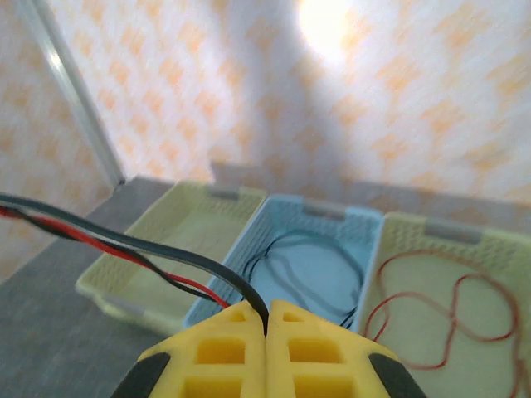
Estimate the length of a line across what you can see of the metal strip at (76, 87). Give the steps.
Actual size ≈ 5.1 cm
Edges: (64, 94), (84, 84)
Size in pixels = sqrt((84 - 64)^2 + (94 - 84)^2) = 22 px
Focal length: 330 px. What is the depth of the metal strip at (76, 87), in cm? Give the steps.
Distance from the camera = focal length * actual size / size in pixels = 330 * 5.1 / 22 = 76.5 cm
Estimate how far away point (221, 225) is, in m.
0.680
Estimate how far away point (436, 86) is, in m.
0.465
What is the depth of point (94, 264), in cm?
52.2
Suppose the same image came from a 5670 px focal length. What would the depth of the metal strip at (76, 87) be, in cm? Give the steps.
Distance from the camera = focal length * actual size / size in pixels = 5670 * 5.1 / 22 = 1314.4 cm
